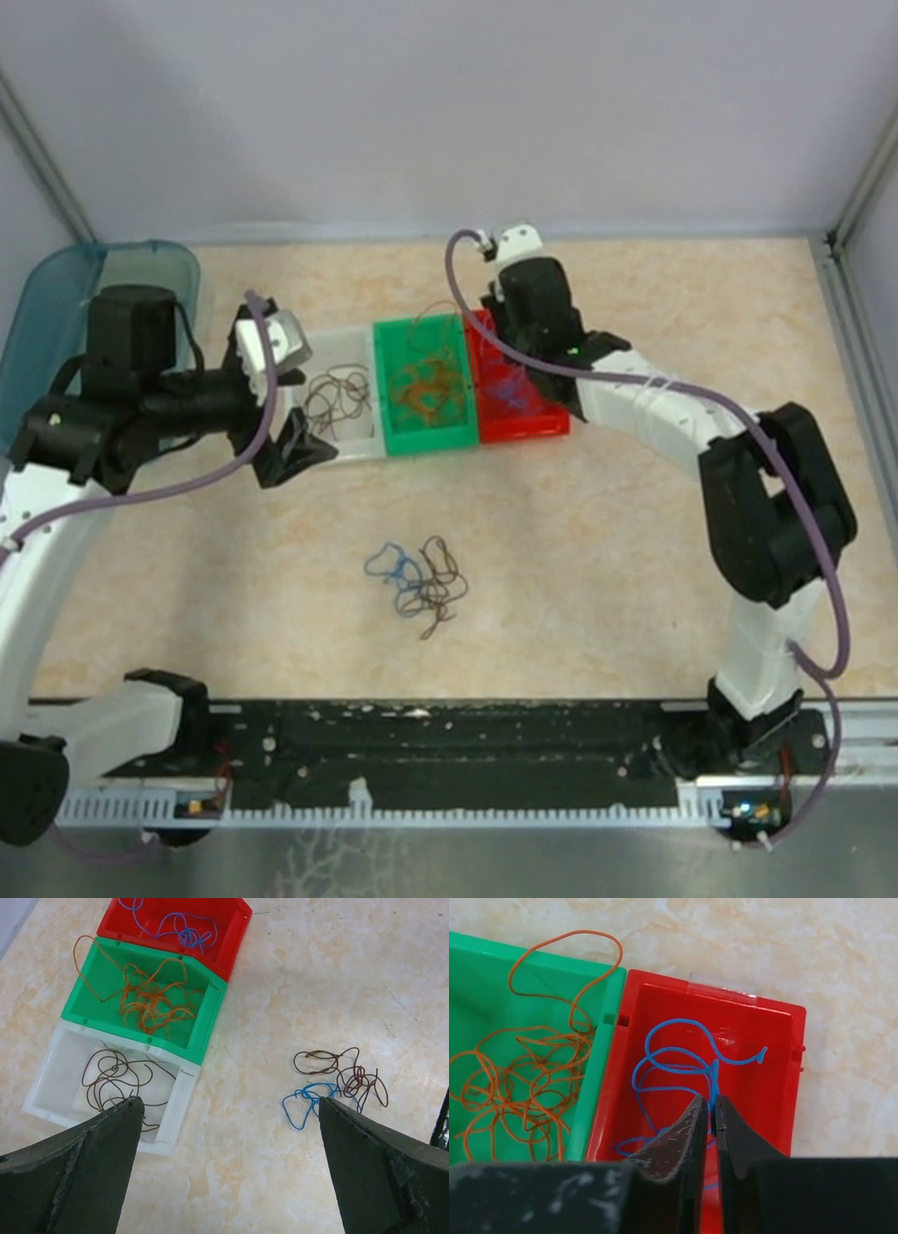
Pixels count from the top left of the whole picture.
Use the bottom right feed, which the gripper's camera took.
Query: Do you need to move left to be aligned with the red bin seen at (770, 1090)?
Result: Nope
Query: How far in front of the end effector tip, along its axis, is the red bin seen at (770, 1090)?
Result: 47 mm
